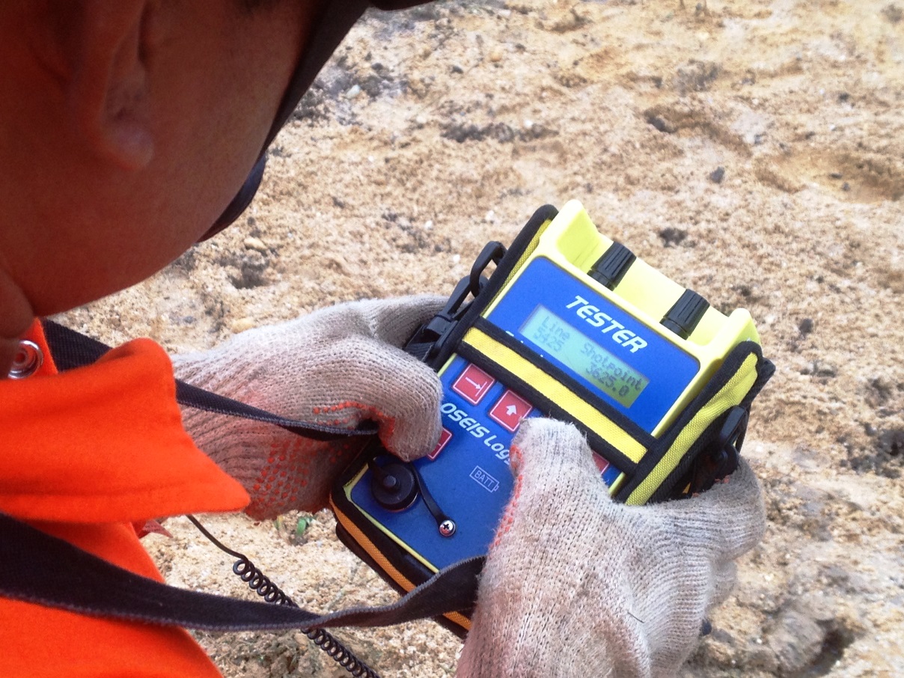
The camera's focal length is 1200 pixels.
what is distance of the black shoulder strap at [188, 394] to the camera
Answer in a sentence.
Answer: The black shoulder strap at [188, 394] is at a depth of 58.6 cm.
Not the pixel distance, the real one: how far is the black clip at [454, 305] from the white knit glove at [316, 391]? Answer in a sentence.
Answer: A straight line from the black clip at [454, 305] to the white knit glove at [316, 391] would be 10.8 cm long.
So how far away from us is the handheld tester device in this picture? Answer in a sentence.
Answer: The handheld tester device sits 65.2 cm from the camera.
At what distance from the camera does the black clip at [454, 305] appear? Answer in a sentence.
Answer: The black clip at [454, 305] sits 69.8 cm from the camera.
